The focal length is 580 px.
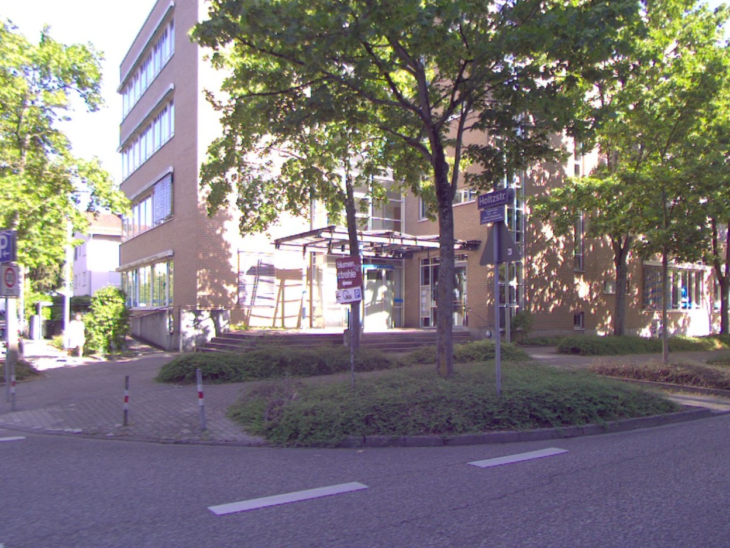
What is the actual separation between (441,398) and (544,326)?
18824mm

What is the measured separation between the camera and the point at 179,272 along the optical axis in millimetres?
25096

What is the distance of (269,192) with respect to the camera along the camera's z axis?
17484mm

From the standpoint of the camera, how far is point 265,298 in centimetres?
2491

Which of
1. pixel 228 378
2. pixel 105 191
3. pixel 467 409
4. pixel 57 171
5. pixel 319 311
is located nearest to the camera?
pixel 467 409

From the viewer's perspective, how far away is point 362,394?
8.04 meters

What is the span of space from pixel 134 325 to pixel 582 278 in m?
20.7

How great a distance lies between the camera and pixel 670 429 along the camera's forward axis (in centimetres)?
793

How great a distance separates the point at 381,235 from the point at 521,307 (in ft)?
24.4

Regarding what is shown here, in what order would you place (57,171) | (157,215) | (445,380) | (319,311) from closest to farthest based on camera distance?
(445,380), (57,171), (319,311), (157,215)

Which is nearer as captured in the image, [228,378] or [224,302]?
[228,378]

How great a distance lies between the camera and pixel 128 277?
3352 centimetres

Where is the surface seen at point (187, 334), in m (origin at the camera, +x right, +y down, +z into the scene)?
(-6.36, 2.09, 20.37)

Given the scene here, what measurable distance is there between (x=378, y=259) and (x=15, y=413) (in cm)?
2127

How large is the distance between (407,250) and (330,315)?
4.84 m

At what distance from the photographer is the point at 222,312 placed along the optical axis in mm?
21113

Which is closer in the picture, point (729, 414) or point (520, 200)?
point (729, 414)

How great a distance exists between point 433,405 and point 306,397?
1794 mm

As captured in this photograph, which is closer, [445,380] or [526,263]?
[445,380]

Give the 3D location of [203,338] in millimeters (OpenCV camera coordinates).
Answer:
(-5751, 2207, 20194)

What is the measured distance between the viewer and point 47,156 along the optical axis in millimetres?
16062

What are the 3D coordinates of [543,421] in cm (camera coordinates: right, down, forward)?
(248, 198, 800)

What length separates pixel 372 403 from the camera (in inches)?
309
